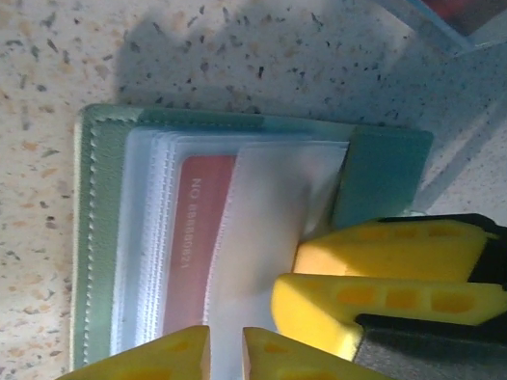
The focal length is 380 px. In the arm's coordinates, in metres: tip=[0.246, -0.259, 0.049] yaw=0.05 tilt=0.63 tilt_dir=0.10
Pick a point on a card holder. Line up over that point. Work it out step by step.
Card holder: pixel (93, 229)
Where the gripper would land: (177, 295)
Offset right in the image ~ -0.020 m
Offset up in the image ~ 0.026 m
Image right, in the arm's axes = (cos(yaw), sin(yaw)) = (cos(0.05), sin(0.05)) = (0.999, 0.050)
Image up, in the arm's axes = (-sin(yaw), cos(yaw)) = (-0.050, 0.999)
Move = offset right * image right + offset up * image up = -0.020 * (0.999, 0.050) + 0.026 * (-0.050, 0.999) = (-0.021, 0.025) m
Target = tip + move = (0.246, -0.259) + (-0.021, 0.025) = (0.225, -0.234) m
Distance to move = sqrt((-0.021)**2 + 0.025**2) = 0.033 m
Lined up before moving (within 0.02 m)? 0.033 >= 0.02, so no
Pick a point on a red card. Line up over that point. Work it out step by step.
Red card: pixel (193, 239)
Where the gripper would land: (177, 295)
Offset right in the image ~ 0.006 m
Offset up in the image ~ 0.018 m
Image right, in the arm's axes = (cos(yaw), sin(yaw)) = (cos(0.05), sin(0.05)) = (0.999, 0.050)
Image up, in the arm's axes = (-sin(yaw), cos(yaw)) = (-0.050, 0.999)
Move = offset right * image right + offset up * image up = 0.006 * (0.999, 0.050) + 0.018 * (-0.050, 0.999) = (0.005, 0.018) m
Target = tip + move = (0.246, -0.259) + (0.005, 0.018) = (0.251, -0.241) m
Distance to move = sqrt(0.005**2 + 0.018**2) = 0.019 m
Lined up before moving (within 0.02 m)? 0.019 < 0.02, so yes
